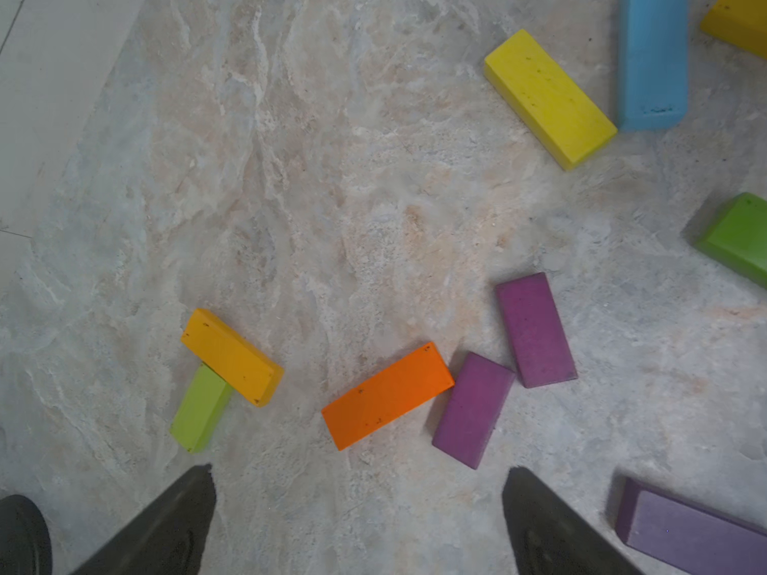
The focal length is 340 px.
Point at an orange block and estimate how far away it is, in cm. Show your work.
Location: (416, 378)
Opposite edges: (329, 429), (444, 362)
Span in the image = √((444 − 329)² + (429 − 362)²) = 133 px
Physical span ≈ 8.7 cm
Depth = focal length × physical span ÷ span in the image = 340 × 8.7 ÷ 133 = 22.2 cm
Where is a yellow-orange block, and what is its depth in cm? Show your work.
Location: (212, 340)
Opposite edges: (217, 373), (244, 340)
Span in the image = √((244 − 217)² + (373 − 340)²) = 43 px
Physical span ≈ 3.3 cm
Depth = focal length × physical span ÷ span in the image = 340 × 3.3 ÷ 43 = 26.1 cm
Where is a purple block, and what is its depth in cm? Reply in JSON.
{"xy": [538, 340], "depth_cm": 19.5}
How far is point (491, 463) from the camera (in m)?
0.209
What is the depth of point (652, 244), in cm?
19.6
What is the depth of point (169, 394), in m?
0.291
